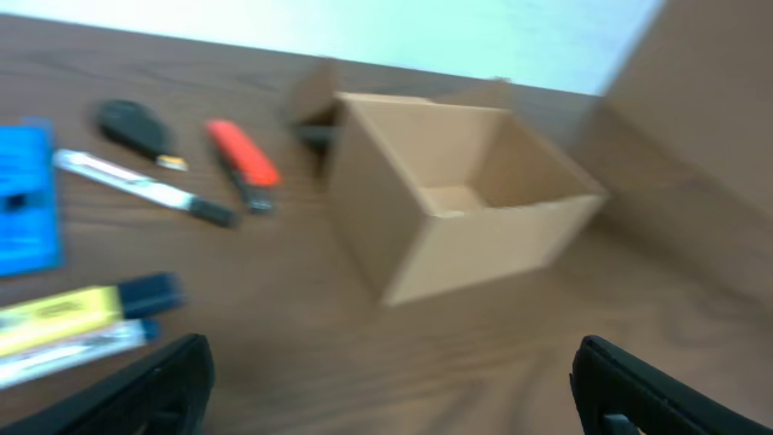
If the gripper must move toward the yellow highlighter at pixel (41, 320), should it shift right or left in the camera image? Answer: left
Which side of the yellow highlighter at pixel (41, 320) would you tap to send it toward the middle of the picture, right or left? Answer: left
